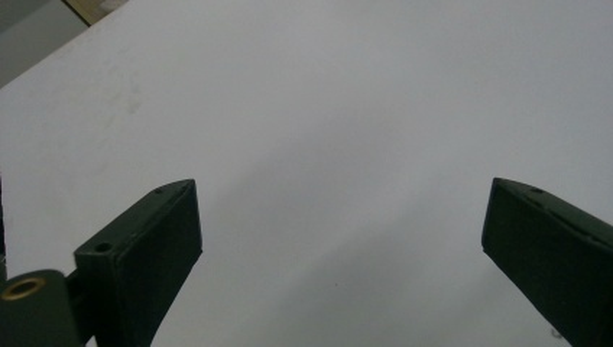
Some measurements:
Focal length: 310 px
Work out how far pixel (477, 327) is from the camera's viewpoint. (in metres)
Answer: 0.117 metres
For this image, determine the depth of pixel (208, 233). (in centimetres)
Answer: 17.3 centimetres
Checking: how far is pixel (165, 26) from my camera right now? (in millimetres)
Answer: 298 millimetres
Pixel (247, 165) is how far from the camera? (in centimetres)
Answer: 18.7 centimetres
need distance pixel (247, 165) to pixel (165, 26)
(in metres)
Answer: 0.202 metres
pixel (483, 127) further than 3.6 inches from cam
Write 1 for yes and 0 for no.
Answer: 1
